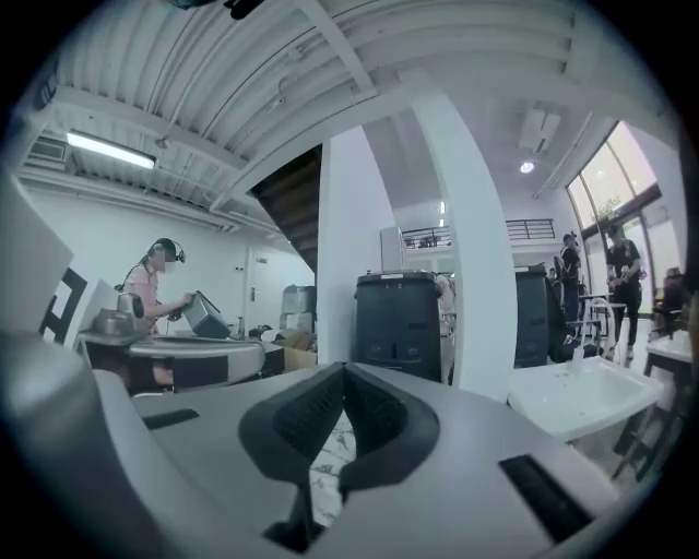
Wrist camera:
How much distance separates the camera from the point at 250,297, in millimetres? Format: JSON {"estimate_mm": 3263}
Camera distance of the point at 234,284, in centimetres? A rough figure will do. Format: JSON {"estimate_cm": 299}
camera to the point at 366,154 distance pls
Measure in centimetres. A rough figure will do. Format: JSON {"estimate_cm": 217}
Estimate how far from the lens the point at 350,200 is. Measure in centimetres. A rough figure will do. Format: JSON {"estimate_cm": 149}
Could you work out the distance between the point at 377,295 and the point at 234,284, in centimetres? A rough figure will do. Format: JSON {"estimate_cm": 315}
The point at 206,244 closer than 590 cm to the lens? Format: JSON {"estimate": true}
